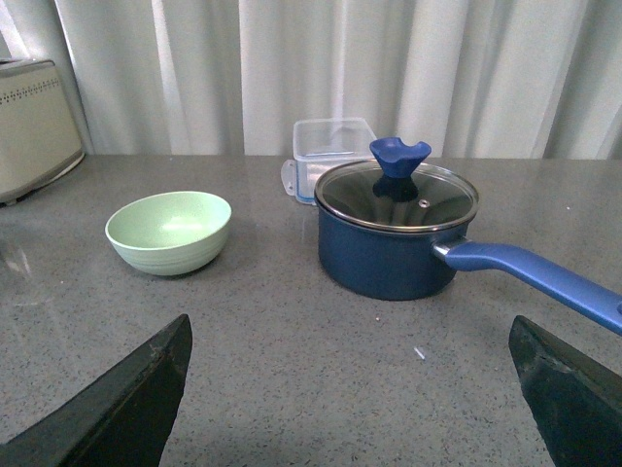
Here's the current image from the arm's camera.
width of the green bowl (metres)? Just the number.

0.119

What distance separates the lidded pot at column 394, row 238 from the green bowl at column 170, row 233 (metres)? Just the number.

0.287

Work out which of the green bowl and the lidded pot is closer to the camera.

lidded pot

